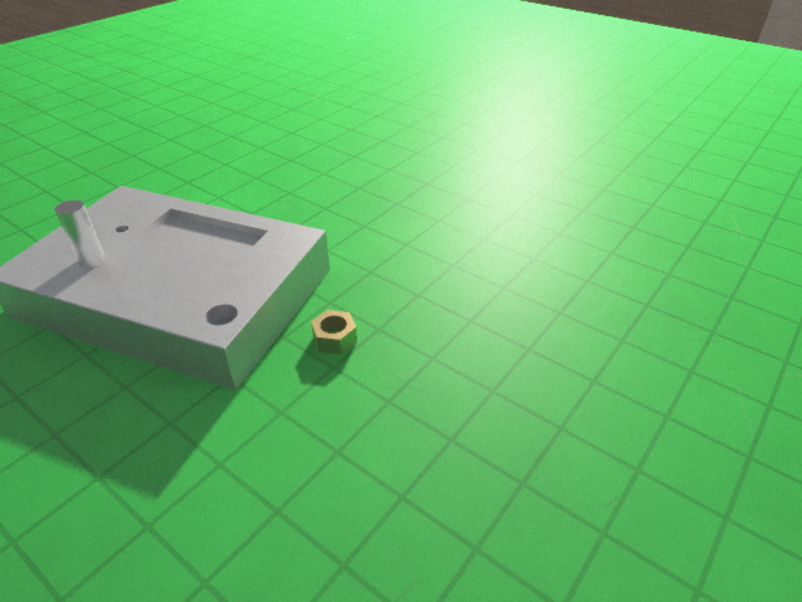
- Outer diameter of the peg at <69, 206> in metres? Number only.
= 0.013
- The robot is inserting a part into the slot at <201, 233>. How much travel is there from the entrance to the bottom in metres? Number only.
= 0.005
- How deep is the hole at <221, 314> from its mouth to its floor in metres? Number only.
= 0.008
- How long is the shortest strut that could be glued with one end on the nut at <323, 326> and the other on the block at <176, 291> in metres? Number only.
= 0.016
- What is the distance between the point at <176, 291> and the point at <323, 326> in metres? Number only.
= 0.071
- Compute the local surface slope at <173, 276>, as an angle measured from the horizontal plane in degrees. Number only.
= 0
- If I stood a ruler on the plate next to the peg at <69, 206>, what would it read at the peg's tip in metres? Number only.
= 0.031
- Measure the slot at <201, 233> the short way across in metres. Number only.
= 0.030
